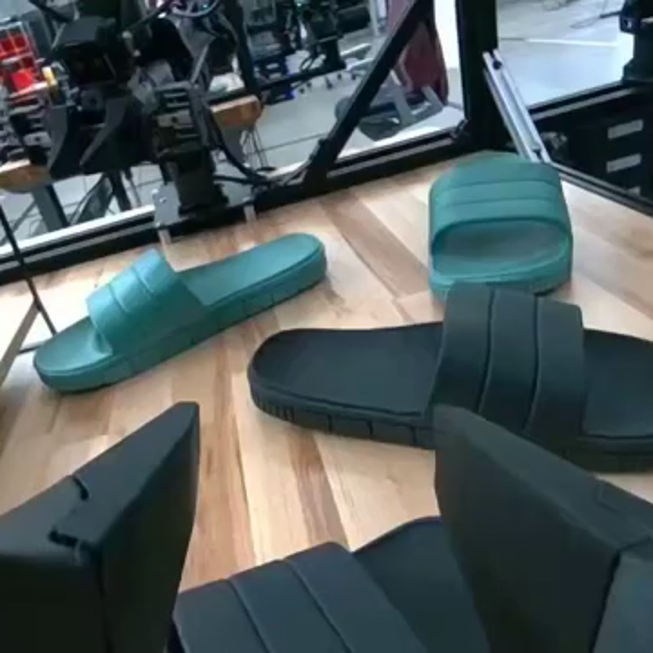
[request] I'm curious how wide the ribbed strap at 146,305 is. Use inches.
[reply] approximately 2.9 inches
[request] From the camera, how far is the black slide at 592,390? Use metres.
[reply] approximately 0.296 metres
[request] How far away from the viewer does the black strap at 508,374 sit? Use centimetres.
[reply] approximately 28.6 centimetres
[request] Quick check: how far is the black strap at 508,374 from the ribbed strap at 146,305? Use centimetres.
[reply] approximately 27.1 centimetres
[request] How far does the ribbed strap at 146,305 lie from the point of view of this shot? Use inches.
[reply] approximately 17.7 inches
